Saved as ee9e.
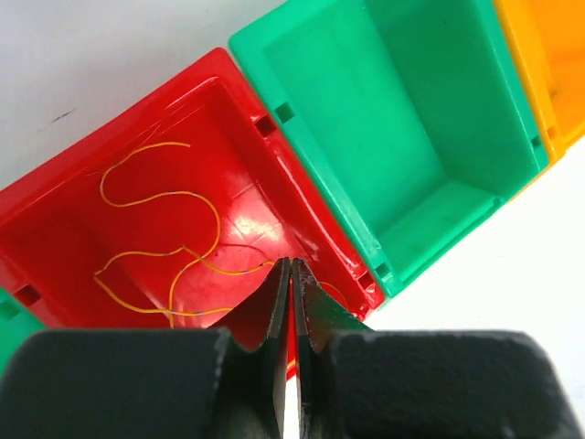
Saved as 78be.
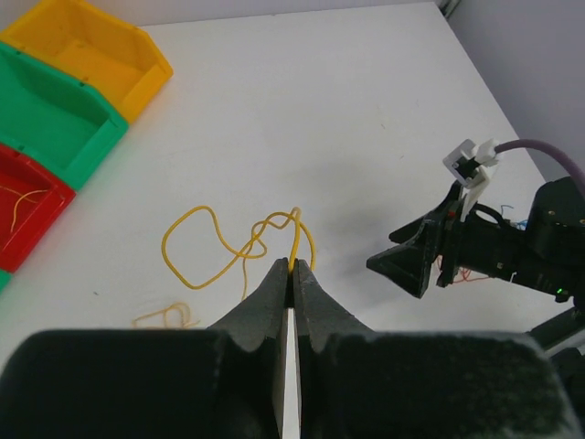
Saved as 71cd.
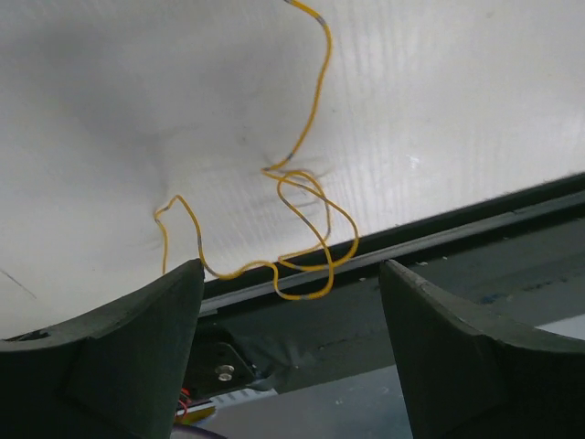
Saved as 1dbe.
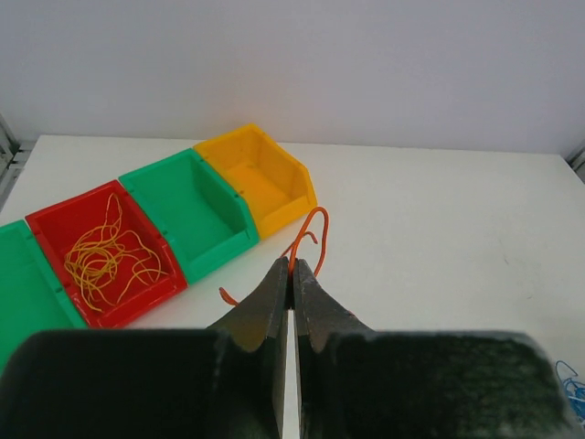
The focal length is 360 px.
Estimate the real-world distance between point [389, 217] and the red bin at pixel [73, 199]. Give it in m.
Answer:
About 0.488 m
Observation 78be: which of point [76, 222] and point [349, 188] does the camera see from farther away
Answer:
Point [349, 188]
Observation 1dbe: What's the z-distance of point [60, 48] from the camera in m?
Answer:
About 0.531 m
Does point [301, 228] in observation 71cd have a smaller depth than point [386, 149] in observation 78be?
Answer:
Yes
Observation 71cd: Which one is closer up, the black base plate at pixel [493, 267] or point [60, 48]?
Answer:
Point [60, 48]
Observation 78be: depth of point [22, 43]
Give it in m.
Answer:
About 0.481 m
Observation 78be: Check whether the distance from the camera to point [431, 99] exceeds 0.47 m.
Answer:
Yes
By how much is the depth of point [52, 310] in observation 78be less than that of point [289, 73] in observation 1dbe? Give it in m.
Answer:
0.170 m
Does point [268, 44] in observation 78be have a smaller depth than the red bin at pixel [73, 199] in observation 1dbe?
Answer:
No
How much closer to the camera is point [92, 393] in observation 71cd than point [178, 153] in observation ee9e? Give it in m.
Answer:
0.139 m
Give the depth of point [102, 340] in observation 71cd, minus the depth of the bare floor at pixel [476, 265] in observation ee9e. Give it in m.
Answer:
-0.230 m
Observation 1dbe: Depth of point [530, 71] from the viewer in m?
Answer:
About 0.645 m
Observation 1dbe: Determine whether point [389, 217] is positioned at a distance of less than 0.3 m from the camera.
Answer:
No
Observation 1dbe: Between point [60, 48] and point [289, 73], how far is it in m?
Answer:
About 0.350 m
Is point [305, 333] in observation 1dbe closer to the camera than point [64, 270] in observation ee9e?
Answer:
Yes
